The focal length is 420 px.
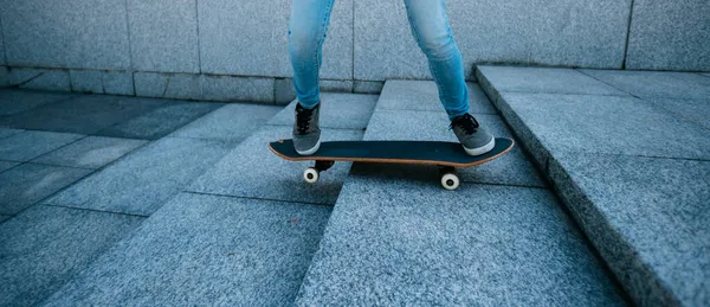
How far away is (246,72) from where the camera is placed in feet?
17.2

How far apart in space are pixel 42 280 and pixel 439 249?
1761mm

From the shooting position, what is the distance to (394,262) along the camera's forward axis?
1.44 meters

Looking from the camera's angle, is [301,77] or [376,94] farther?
[376,94]

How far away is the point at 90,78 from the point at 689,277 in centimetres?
660

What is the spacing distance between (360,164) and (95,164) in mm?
2307

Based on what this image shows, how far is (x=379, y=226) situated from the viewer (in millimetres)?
1664

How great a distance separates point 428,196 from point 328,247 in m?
0.63

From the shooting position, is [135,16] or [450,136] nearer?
[450,136]

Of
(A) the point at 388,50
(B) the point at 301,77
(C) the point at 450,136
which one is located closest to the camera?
(B) the point at 301,77

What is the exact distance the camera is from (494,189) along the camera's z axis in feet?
6.68

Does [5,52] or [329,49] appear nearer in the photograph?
[329,49]

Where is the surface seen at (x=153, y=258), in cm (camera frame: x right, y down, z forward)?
(-84, 44, 175)

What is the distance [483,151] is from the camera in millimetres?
2092

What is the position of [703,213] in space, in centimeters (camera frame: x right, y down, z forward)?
(116, 20, 141)

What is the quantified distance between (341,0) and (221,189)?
3.08 metres

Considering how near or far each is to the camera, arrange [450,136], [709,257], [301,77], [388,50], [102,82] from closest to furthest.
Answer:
[709,257] → [301,77] → [450,136] → [388,50] → [102,82]

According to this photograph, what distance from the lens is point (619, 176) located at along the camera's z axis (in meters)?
1.75

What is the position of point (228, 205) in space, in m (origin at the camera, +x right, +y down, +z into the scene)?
(-0.66, 0.27, 2.20)

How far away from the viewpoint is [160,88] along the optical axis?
554cm

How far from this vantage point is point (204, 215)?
6.89 ft

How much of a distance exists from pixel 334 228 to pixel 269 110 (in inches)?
141

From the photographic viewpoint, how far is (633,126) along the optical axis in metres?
2.44
